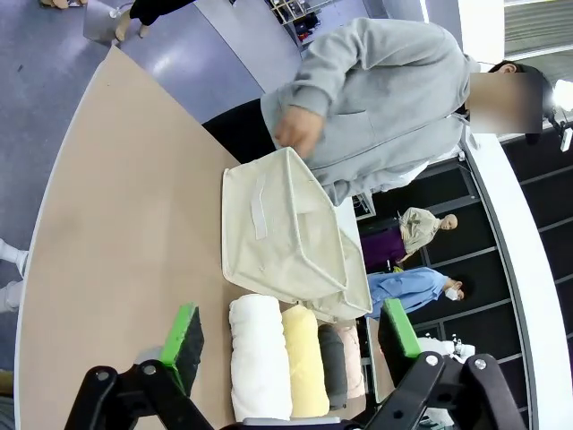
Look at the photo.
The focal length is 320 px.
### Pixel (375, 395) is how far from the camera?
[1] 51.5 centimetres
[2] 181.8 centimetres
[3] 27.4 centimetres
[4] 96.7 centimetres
2

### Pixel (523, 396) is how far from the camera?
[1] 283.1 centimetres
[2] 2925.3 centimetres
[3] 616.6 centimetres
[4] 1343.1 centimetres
1

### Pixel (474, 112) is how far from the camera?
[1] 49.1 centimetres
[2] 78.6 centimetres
2

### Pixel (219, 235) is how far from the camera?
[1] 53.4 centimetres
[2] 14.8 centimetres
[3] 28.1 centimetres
1

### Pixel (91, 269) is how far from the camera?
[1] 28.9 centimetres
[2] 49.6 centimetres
1

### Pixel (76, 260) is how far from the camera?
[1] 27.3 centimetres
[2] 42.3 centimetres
1

